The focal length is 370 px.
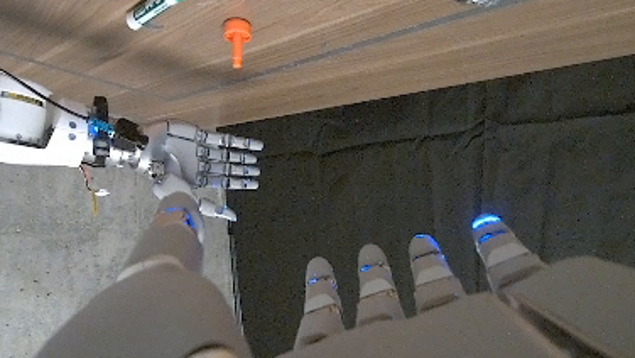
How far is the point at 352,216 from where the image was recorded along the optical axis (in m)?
0.961

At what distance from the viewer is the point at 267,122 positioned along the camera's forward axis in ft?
3.529

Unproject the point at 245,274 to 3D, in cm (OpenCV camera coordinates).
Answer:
(-24.1, 29.2, 119.2)

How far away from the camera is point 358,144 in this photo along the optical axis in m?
0.932

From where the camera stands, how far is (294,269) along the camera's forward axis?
1077 mm

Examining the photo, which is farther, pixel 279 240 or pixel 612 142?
pixel 279 240

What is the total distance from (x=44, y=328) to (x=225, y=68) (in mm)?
661

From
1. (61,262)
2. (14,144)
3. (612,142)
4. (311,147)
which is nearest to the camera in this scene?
(14,144)

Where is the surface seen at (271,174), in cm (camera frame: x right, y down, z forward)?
(-14.1, -0.8, 109.1)

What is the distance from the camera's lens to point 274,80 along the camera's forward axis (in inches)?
28.40

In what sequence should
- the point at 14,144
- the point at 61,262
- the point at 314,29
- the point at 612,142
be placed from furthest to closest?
the point at 61,262 → the point at 612,142 → the point at 314,29 → the point at 14,144

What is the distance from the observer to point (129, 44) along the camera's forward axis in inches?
21.59

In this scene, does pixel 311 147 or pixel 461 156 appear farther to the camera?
pixel 311 147

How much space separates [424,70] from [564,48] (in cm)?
19.8

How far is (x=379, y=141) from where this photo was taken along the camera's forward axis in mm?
903

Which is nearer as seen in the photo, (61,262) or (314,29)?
(314,29)

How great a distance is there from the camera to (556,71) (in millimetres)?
726

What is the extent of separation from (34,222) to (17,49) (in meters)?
0.372

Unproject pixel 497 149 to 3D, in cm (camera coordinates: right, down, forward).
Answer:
(34.0, -4.7, 78.1)

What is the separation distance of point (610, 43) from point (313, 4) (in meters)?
0.465

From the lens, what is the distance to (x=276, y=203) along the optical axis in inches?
42.99

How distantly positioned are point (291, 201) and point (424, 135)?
39.4cm

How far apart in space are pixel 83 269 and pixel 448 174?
2.813 ft
